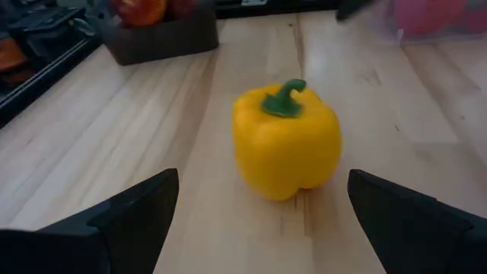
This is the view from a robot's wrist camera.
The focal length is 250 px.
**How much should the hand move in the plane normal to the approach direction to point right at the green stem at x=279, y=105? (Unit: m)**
right by 0.012 m, then up by 0.022 m

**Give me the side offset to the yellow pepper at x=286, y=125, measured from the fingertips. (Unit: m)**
right by 0.014 m

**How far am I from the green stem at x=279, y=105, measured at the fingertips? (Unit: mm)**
65 mm

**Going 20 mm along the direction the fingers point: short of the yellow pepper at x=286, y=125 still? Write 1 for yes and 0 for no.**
1

